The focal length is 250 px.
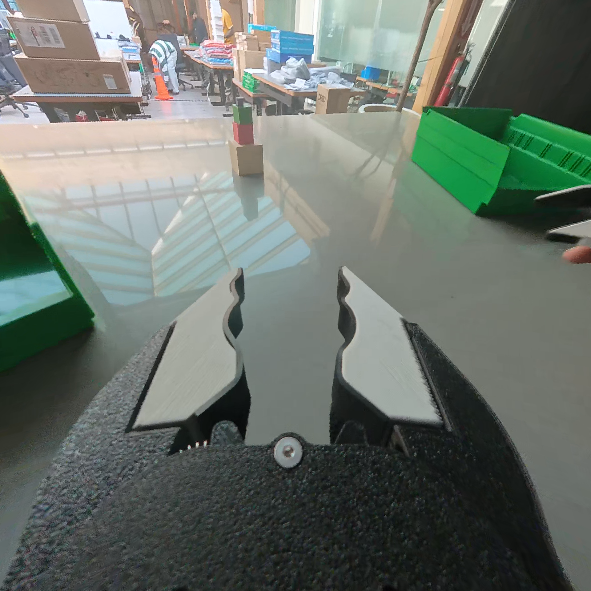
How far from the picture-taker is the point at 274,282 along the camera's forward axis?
28.3 centimetres

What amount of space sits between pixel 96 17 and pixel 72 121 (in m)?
4.461

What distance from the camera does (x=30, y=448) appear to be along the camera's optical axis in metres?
0.163

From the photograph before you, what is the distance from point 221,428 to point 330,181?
1.640 ft

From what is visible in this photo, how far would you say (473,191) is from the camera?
415mm

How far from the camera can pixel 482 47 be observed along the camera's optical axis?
262.4cm

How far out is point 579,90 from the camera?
1231mm

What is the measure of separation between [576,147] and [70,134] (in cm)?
104.1

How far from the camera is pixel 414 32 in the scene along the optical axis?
3.636 m

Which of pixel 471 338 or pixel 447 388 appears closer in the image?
pixel 447 388

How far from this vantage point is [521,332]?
25.1cm

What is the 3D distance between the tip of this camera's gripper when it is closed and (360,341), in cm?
7.7

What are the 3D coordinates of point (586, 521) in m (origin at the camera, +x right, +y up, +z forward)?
(0.179, -0.139, 0.153)

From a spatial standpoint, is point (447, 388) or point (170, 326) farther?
point (170, 326)

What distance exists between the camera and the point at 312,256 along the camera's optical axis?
0.320 m

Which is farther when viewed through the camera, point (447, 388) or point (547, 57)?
point (547, 57)

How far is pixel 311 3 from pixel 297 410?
300.53 inches

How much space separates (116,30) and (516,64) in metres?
6.920

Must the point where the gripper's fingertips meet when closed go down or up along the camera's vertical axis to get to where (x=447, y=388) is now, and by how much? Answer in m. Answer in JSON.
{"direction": "down", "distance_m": 0.041}

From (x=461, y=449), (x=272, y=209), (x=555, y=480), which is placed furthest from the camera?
(x=272, y=209)

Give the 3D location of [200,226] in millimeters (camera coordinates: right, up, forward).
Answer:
(-136, 98, 353)

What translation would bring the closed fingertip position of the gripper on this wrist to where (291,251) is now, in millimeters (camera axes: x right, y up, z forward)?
(-5, 44, 173)

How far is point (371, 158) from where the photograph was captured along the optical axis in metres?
0.585

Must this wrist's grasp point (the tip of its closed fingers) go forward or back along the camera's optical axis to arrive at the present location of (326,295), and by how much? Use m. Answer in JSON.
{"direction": "forward", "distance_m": 0.121}

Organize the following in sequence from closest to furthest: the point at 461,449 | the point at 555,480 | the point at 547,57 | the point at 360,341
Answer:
the point at 461,449, the point at 360,341, the point at 555,480, the point at 547,57

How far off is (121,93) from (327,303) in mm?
2570

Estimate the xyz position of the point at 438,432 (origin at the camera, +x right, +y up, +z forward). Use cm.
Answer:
(3.5, -3.3, 6.0)
